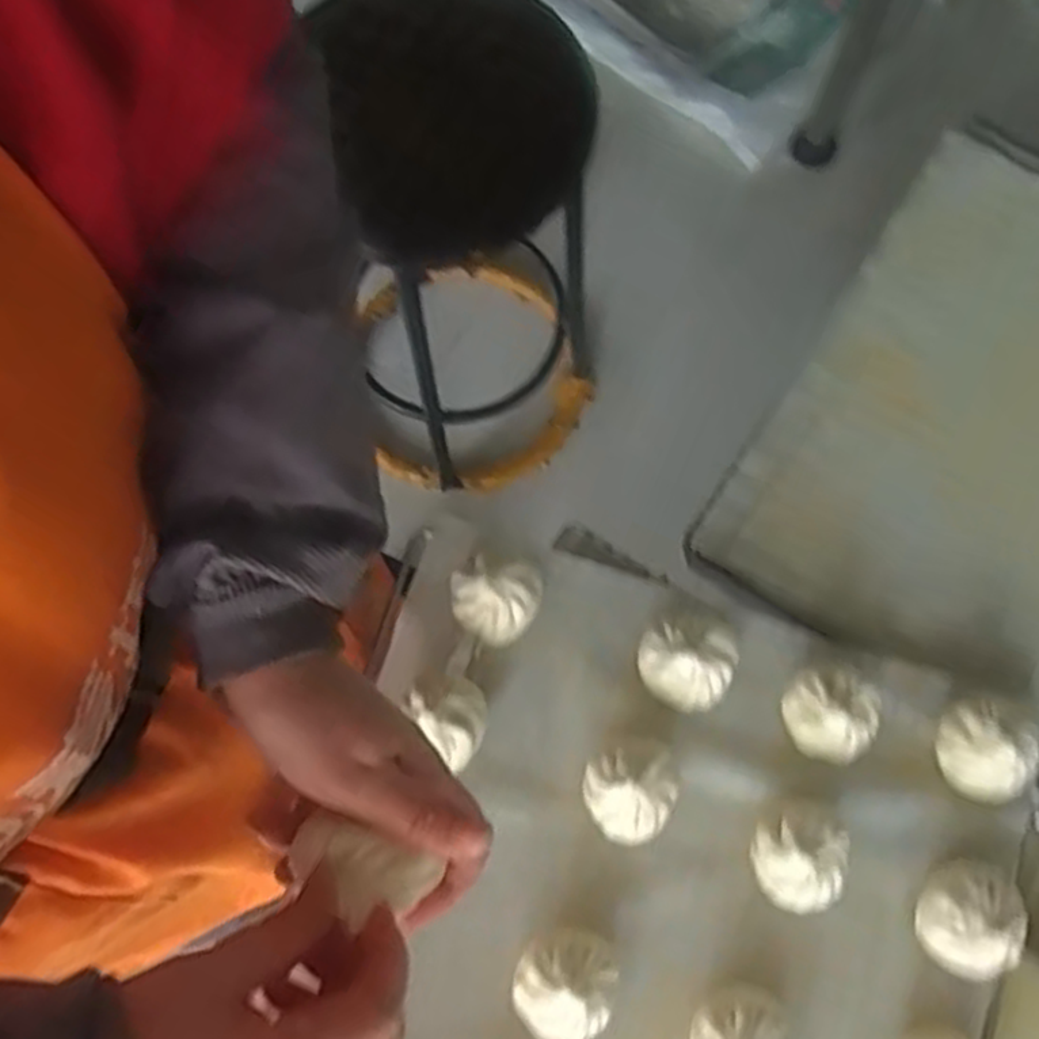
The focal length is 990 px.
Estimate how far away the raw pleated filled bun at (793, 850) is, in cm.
54.3
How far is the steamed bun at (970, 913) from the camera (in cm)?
53.5
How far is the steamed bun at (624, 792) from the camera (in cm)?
55.4
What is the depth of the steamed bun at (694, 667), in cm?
57.5
